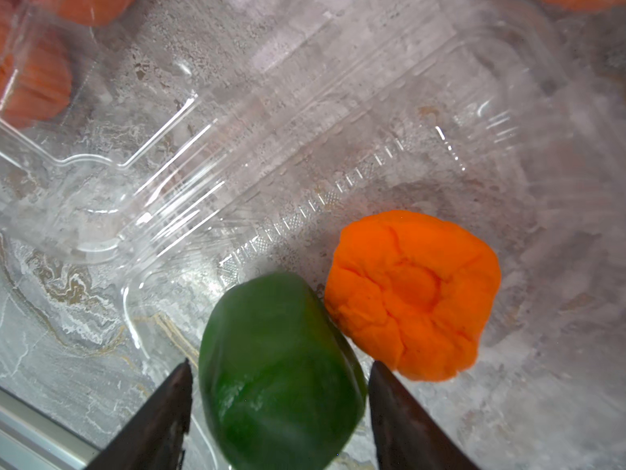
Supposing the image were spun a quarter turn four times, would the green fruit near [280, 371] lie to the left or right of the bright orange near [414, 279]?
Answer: left
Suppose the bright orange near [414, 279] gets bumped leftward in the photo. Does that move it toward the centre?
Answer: yes
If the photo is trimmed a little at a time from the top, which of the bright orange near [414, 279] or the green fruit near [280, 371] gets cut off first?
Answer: the bright orange
